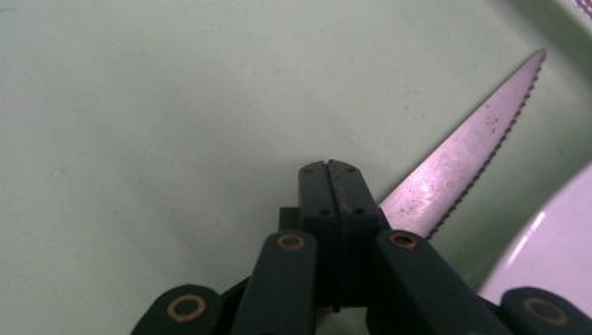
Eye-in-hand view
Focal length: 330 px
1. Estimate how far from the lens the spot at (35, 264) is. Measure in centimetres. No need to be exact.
About 12 centimetres.
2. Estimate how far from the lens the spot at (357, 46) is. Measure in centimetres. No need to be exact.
About 11 centimetres.
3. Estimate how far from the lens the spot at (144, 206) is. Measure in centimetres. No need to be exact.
About 12 centimetres.
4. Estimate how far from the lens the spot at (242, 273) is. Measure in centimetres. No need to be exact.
About 11 centimetres.
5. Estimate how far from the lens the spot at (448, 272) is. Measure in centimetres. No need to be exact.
About 6 centimetres.
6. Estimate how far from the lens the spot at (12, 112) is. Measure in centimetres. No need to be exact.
About 13 centimetres.
